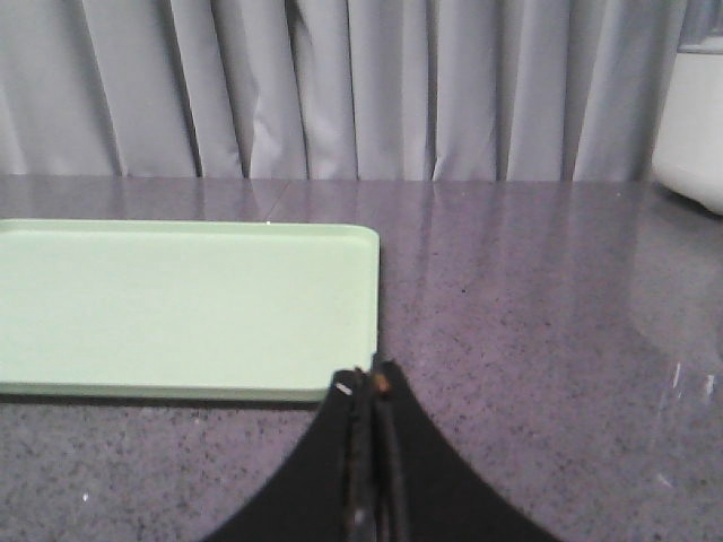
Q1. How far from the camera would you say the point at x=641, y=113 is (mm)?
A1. The depth is 703 millimeters.

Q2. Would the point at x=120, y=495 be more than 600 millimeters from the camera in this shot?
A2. No

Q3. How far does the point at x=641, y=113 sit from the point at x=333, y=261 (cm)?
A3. I'd say 47.9 centimeters.

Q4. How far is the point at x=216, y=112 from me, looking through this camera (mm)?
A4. Close to 742 millimeters.

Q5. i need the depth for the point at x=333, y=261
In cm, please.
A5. It's roughly 46.7 centimeters from the lens.

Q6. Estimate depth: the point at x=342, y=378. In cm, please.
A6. Roughly 11.4 centimeters.

